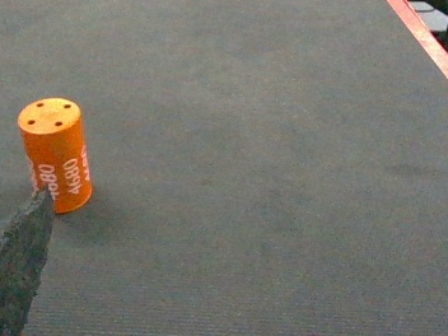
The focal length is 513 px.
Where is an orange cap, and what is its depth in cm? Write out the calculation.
Location: (55, 153)
Edge pixels: (46, 98), (65, 212)
Apparent span = √((65 - 46)² + (212 - 98)²) = 116 px
Real span ≈ 9.1 cm
Distance = focal length × real span / apparent span = 513 × 9.1 / 116 = 40.2 cm
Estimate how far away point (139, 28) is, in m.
0.723
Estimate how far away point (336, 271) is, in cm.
36.2
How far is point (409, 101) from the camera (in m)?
0.569
